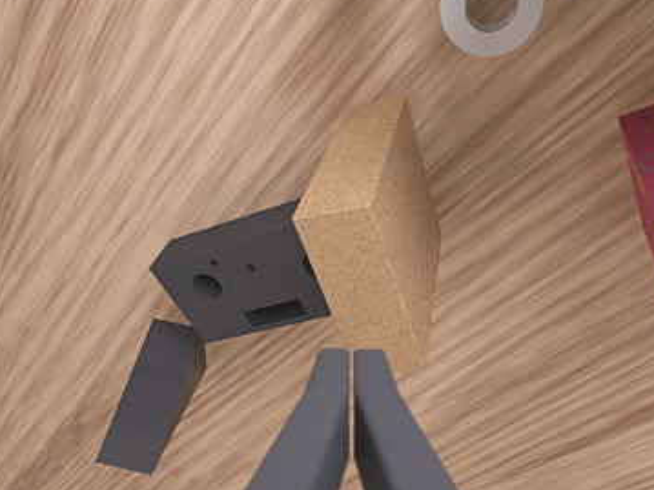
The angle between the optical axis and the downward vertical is 37°.
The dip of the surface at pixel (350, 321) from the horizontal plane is 0°.
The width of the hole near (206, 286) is 1.1 in.
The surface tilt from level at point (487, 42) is 1°.
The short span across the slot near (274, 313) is 0.7 in.
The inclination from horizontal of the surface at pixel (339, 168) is 90°.
